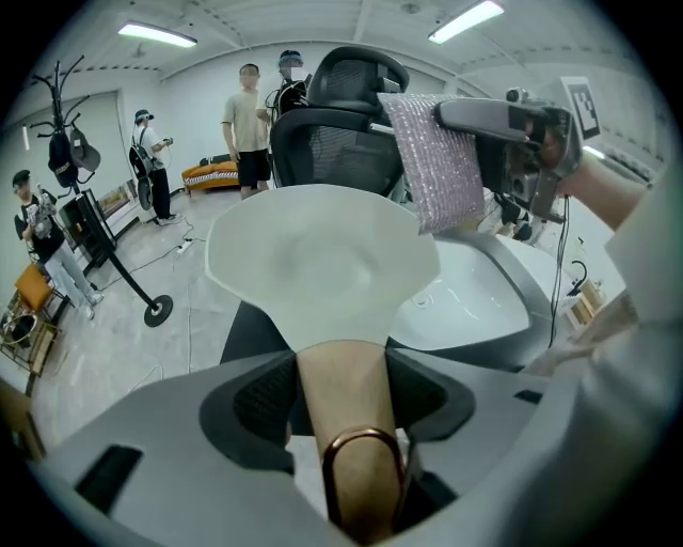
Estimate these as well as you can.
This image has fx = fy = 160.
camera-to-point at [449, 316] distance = 250 millimetres
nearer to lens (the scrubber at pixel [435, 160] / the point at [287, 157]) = the scrubber at pixel [435, 160]
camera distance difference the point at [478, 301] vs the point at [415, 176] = 166 millimetres
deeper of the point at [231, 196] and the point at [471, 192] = the point at [231, 196]
